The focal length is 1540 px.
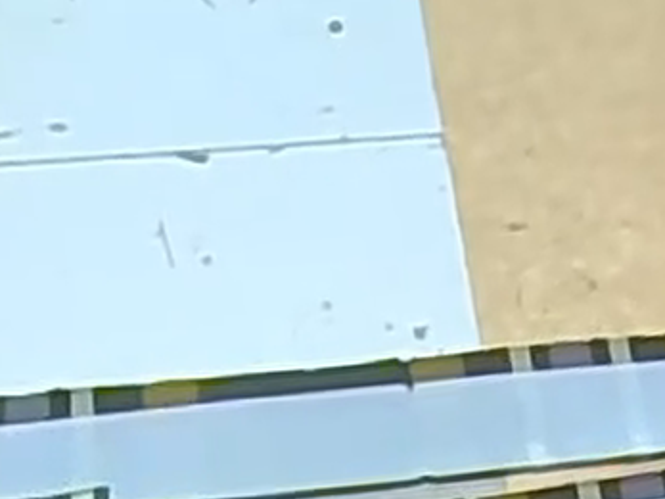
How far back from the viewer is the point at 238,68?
1.454ft

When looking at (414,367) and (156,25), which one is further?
(156,25)

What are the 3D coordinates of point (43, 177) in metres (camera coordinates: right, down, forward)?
(-0.078, -0.019, 0.419)

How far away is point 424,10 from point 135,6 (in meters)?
0.085

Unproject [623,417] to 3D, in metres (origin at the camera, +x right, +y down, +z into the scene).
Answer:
(0.072, 0.041, 0.376)

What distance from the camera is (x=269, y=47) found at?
44.7cm

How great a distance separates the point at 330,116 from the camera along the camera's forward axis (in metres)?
0.434

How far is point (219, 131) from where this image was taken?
429 mm

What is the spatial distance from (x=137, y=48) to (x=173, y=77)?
1.6 cm

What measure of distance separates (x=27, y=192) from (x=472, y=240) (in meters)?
0.119

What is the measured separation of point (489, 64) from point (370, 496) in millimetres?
140

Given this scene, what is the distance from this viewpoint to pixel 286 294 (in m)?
0.401

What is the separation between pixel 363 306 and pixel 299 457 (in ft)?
0.159

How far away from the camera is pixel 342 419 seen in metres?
0.376

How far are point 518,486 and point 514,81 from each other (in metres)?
0.127

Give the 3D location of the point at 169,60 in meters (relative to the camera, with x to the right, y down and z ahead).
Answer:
(-0.046, -0.054, 0.443)

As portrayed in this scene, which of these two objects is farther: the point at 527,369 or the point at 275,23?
the point at 275,23

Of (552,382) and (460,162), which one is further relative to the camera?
(460,162)

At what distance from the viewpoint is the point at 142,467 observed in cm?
36.7

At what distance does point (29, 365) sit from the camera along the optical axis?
0.385 meters

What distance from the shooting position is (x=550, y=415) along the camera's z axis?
14.84 inches
